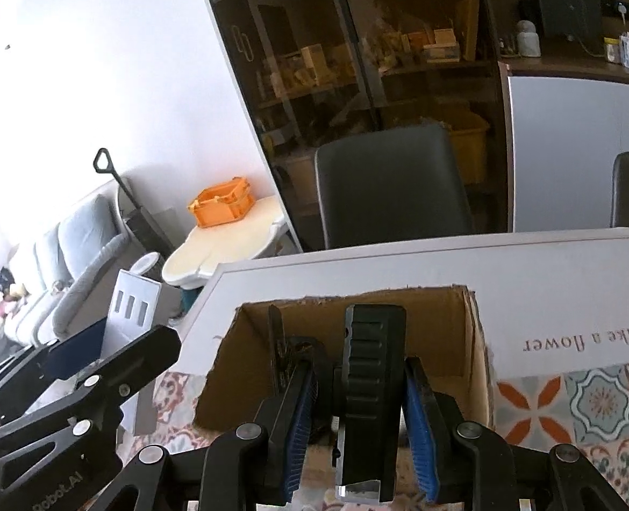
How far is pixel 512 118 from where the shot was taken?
0.765 m

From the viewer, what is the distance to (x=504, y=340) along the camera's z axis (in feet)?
1.205

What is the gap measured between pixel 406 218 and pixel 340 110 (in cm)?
50.3

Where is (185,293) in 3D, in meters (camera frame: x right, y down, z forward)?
(-0.606, 0.163, 1.457)

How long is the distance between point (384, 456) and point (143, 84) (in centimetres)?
195.0

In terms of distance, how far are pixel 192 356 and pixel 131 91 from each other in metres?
1.675

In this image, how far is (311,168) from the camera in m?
1.268

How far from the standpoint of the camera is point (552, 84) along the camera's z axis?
2.139ft

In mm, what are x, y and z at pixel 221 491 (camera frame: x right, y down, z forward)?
(-21, 47, 53)

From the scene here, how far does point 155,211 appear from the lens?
1.975 meters

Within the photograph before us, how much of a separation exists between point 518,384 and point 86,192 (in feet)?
8.815

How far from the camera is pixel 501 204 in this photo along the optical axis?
3.603 feet

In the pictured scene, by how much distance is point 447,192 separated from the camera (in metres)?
0.813

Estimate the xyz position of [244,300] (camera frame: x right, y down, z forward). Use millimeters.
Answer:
(-135, 83, 623)

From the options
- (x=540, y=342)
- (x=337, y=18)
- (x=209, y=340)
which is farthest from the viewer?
(x=337, y=18)

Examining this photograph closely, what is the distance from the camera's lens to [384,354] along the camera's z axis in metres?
0.103

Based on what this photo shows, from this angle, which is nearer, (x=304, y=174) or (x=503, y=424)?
(x=503, y=424)

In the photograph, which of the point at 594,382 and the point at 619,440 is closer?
the point at 619,440

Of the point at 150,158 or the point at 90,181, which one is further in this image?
the point at 90,181

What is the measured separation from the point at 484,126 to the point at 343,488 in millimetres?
1174

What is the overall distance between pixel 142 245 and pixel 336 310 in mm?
1830

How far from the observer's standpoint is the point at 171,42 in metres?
1.288

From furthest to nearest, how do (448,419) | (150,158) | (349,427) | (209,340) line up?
(150,158) → (209,340) → (349,427) → (448,419)
